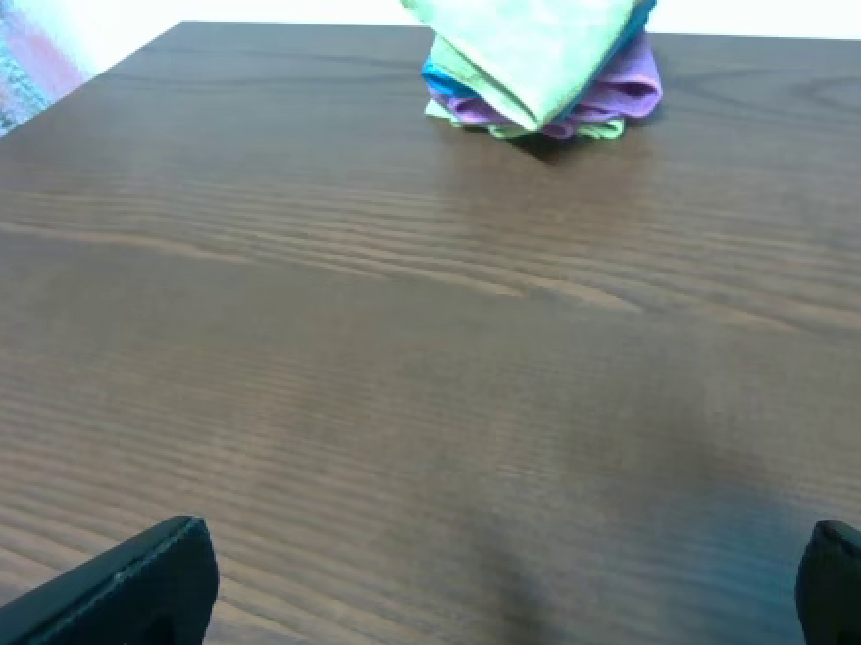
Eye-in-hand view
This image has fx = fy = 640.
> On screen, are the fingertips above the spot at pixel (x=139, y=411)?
nope
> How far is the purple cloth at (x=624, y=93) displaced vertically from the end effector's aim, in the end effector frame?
up: 0.025 meters
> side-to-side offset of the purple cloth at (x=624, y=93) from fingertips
right: 0.081 meters
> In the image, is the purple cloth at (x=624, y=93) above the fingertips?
yep
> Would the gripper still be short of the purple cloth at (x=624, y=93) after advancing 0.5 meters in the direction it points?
nope
